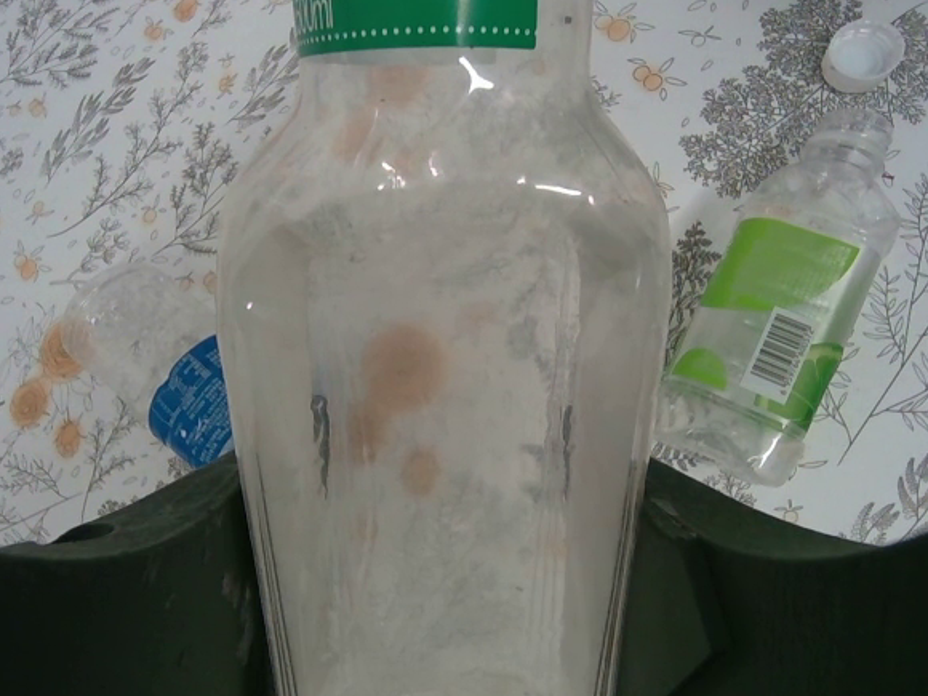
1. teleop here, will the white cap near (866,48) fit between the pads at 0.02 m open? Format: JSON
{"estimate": false}
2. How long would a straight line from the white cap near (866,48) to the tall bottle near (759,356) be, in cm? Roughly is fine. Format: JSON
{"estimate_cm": 18}
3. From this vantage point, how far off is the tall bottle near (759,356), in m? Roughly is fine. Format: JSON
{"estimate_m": 0.24}
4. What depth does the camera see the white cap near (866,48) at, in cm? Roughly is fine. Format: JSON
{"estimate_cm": 30}
